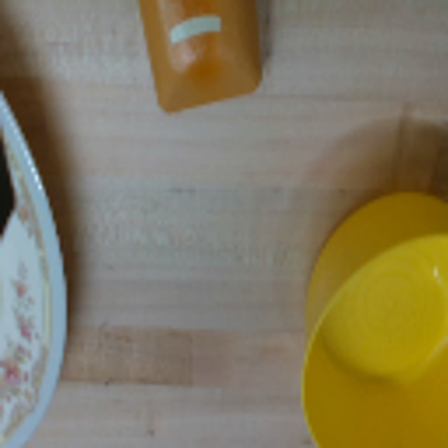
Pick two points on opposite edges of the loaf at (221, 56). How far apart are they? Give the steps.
Physical size ≈ 4.5 cm
Endpoints: (152, 56), (260, 56)
Size in the image = 260 − 152 = 108 px
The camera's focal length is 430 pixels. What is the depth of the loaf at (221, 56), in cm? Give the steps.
Distance from the camera = focal length × physical size / size in the image = 430 × 4.5 / 108 = 17.9 cm
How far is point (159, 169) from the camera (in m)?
0.220
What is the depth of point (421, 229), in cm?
19.3
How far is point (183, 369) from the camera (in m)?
0.269
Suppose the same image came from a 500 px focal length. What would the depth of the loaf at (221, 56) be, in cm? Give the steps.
Distance from the camera = focal length × physical size / size in the image = 500 × 4.5 / 108 = 20.8 cm
